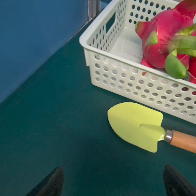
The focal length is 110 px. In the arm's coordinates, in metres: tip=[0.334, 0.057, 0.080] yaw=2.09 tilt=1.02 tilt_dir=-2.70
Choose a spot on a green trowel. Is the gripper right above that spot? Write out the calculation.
Green trowel: at (135, 125)
Spot straight below the gripper: (105, 169)
Error right in the image ≈ 0.047 m
Error up in the image ≈ 0.061 m
Image right, in the arm's axes = (cos(yaw), sin(yaw)) = (cos(2.09), sin(2.09)) = (-0.496, 0.868)
Image up, in the arm's axes = (-sin(yaw), cos(yaw)) = (-0.868, -0.496)
Move = error right × image right + error up × image up = 0.047 × (-0.496, 0.868) + 0.061 × (-0.868, -0.496) = (-0.076, 0.011) m
New position = tip + move = (0.334, 0.057) + (-0.076, 0.011) = (0.258, 0.068) m
Distance to move = √((-0.076)² + 0.011²) = 0.077 m
Lined up (within 0.02 m)? 0.077 ≥ 0.02, so no
